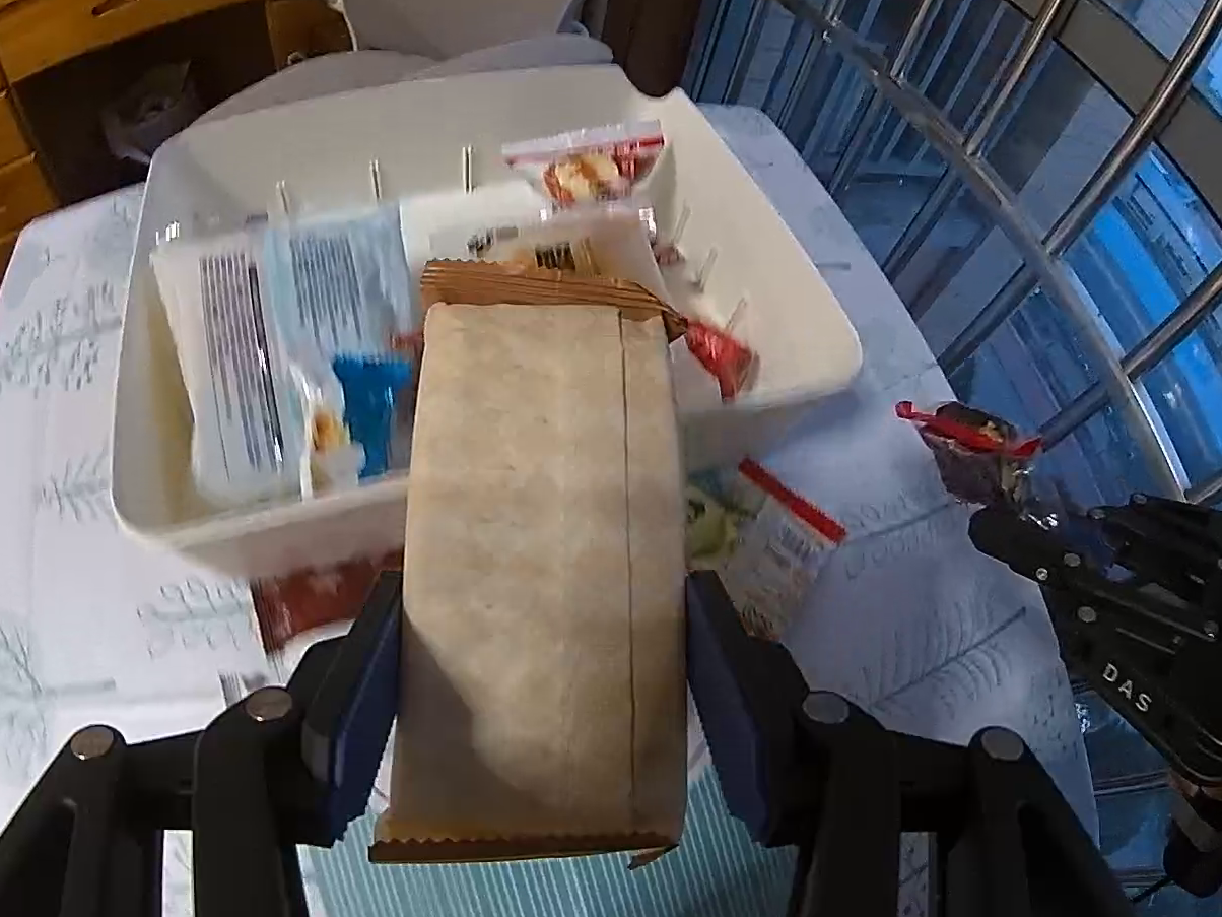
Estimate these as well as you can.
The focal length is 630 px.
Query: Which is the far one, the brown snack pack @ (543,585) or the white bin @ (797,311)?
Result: white bin
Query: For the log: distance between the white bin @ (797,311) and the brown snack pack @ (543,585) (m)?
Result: 0.238
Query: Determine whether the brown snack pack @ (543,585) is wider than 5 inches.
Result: No.
